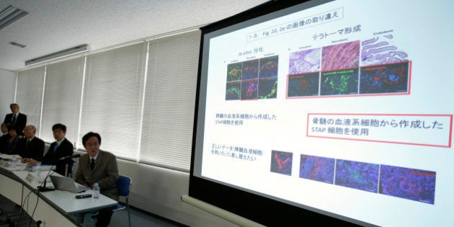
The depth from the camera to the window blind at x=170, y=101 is 13.2 ft.
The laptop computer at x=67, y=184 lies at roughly 8.8 ft from the camera.
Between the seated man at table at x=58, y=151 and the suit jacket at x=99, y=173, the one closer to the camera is the suit jacket.
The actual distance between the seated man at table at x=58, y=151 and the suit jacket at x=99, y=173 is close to 4.3 ft.
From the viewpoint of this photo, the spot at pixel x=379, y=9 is 5.2 ft away.
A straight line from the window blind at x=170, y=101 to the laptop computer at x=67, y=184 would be 5.7 ft long.
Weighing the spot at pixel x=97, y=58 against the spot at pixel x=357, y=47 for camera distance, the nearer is the spot at pixel x=357, y=47.
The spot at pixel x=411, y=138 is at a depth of 4.9 ft.
